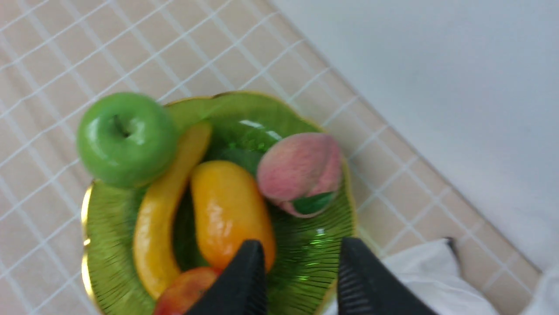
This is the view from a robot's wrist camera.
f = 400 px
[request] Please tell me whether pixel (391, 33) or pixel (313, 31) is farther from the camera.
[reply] pixel (313, 31)
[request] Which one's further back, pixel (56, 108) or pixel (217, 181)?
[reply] pixel (56, 108)
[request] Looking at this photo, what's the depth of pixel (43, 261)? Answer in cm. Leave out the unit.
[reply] 38.3
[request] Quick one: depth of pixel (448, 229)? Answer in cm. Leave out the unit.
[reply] 40.3
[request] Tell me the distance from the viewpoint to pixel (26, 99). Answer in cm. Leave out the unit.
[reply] 42.9
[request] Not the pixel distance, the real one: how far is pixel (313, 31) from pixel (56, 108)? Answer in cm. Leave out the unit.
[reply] 29.2
